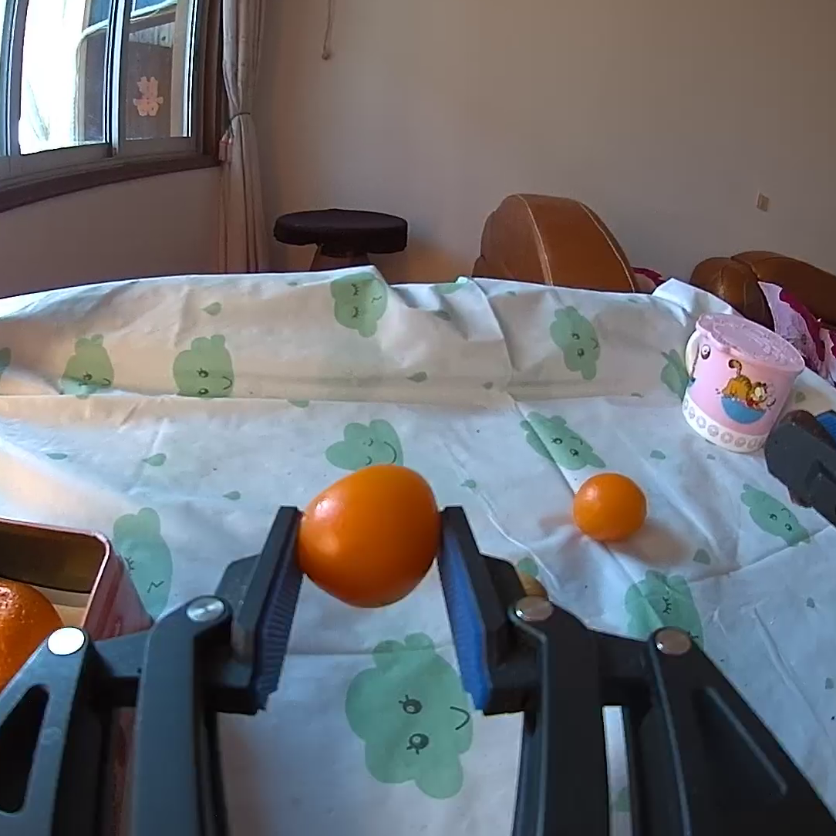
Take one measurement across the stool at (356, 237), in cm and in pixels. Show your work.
True span ~ 53.6 cm
Opposite edges: (283, 243), (407, 233)
Span in pixels = sqrt((407 - 283)**2 + (243 - 233)**2) = 124 px
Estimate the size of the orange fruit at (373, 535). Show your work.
True span ~ 3.1 cm
Opposite edges: (326, 488), (420, 582)
Span in pixels = sqrt((420 - 326)**2 + (582 - 488)**2) = 133 px
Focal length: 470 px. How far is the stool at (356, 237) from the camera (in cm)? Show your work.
Depth = focal length * true span / span in pixels = 470 * 53.6 / 124 = 203.2 cm
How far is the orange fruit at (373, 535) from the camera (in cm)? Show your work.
Depth = focal length * true span / span in pixels = 470 * 3.1 / 133 = 11.0 cm
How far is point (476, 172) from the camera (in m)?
2.126
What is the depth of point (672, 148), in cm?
181.8
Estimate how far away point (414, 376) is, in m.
0.327
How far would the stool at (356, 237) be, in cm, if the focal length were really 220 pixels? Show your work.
Depth = focal length * true span / span in pixels = 220 * 53.6 / 124 = 95.1 cm
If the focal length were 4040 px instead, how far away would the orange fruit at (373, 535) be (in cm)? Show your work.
Depth = focal length * true span / span in pixels = 4040 * 3.1 / 133 = 94.2 cm
